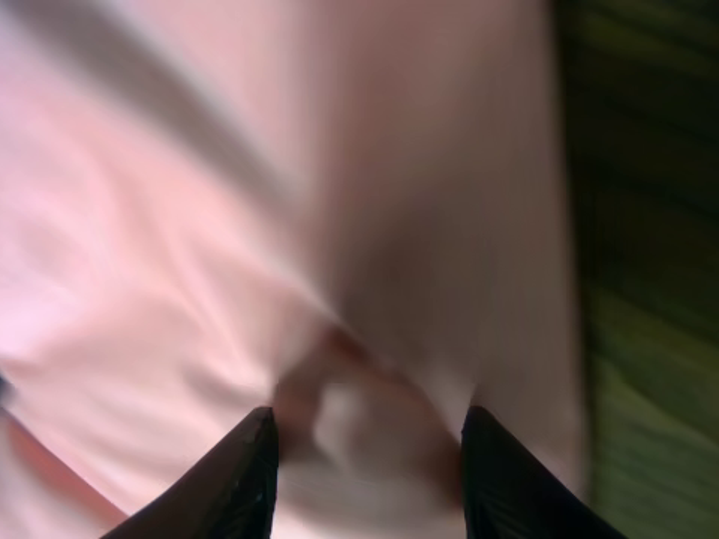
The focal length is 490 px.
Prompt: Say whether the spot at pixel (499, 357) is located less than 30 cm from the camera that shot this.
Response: Yes

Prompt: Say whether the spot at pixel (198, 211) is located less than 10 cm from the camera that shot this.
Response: No

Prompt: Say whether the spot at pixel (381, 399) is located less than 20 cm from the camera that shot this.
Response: Yes

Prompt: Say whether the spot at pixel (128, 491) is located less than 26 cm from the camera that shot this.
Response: Yes

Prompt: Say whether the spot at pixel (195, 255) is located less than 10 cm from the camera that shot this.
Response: No

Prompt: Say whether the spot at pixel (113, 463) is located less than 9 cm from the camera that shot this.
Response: No

